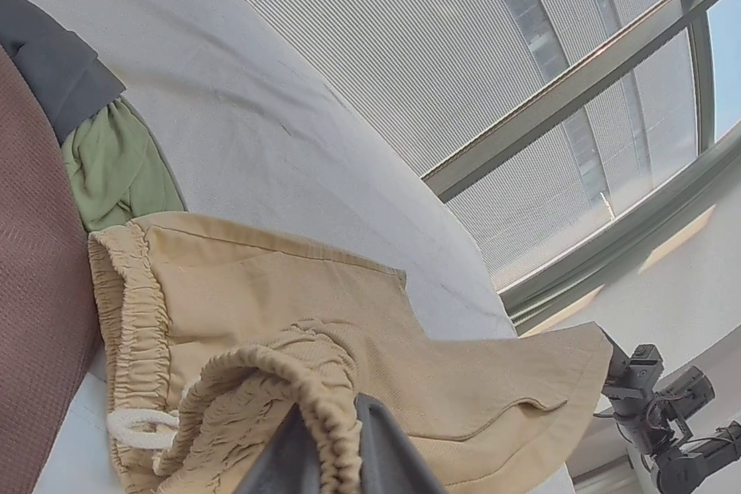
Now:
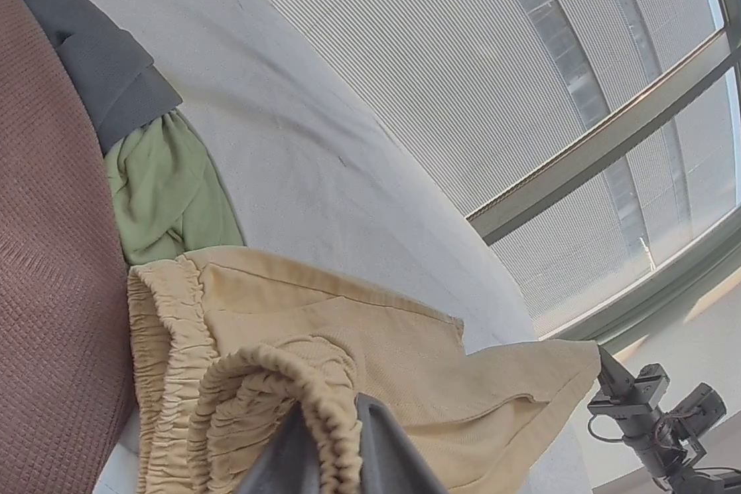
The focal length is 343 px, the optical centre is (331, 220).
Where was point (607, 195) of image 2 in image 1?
[568, 152]
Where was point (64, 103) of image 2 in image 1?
[25, 107]
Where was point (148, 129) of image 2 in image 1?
[96, 118]
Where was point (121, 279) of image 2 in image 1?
[82, 244]
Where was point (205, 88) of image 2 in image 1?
[147, 72]
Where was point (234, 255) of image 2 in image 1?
[175, 218]
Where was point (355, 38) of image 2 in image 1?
[304, 6]
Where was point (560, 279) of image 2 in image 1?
[517, 233]
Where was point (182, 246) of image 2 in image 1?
[129, 214]
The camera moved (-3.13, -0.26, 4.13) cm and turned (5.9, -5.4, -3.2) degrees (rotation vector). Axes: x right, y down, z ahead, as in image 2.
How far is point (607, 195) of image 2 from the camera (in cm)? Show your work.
Same point in image 1: (568, 152)
Lens distortion: too large to triangulate
Depth ≈ 128.4 cm
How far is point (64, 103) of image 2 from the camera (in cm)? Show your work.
Same point in image 1: (25, 107)
Lens distortion: too large to triangulate
Depth ≈ 13.5 cm
